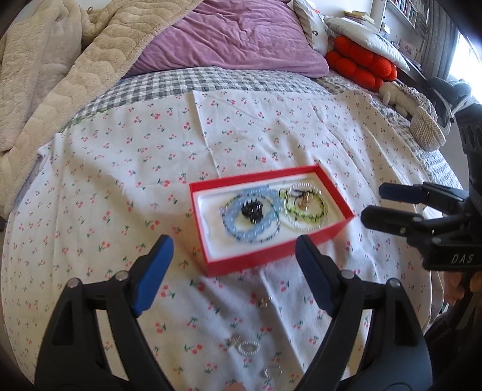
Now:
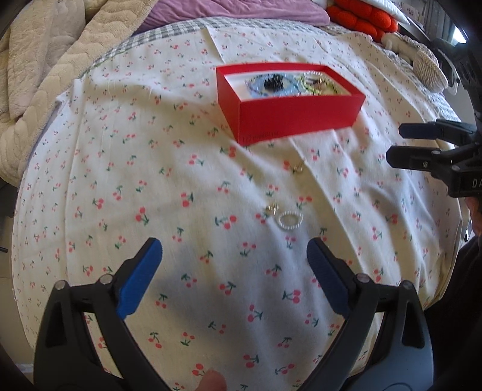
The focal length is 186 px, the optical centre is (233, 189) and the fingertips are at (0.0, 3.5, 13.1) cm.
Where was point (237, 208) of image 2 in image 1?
[203, 340]
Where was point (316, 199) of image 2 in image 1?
[275, 329]
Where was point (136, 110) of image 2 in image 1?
[110, 209]
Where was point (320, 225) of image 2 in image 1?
[276, 350]
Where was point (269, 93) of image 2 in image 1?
[244, 229]
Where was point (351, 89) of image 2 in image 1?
[340, 204]
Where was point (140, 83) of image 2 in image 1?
[114, 173]
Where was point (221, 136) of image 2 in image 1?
[191, 270]
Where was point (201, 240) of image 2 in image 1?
[173, 359]
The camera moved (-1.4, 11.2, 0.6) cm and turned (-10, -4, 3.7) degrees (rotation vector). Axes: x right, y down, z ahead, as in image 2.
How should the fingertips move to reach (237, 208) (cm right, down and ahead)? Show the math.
Same point in image 1: (203, 340)
Lens distortion: too large to triangulate
Depth by eye ~ 16.3 cm
Right of the camera = (x - centre x) * depth / focal length = (237 - 233) * 16.3 / 186 = 0.4 cm
Down from the camera = (y - centre y) * depth / focal length = (208 - 189) * 16.3 / 186 = 1.7 cm
Offset = (right, down, depth) - fingertips = (0.4, 1.7, 16.3) - (0.0, 3.5, 13.1) = (0.4, -1.8, 3.2) cm
Between the fingers? no
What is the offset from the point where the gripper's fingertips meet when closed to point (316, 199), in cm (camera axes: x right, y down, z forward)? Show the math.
Same point in image 1: (275, 329)
Lens distortion: too large to triangulate
Depth by eye ~ 16.9 cm
Right of the camera ~ 8.1 cm
Down from the camera ~ 1.0 cm
Offset = (right, down, depth) - fingertips = (8.1, 1.0, 16.9) - (0.0, 3.5, 13.1) = (8.1, -2.5, 3.8) cm
Between the fingers? no
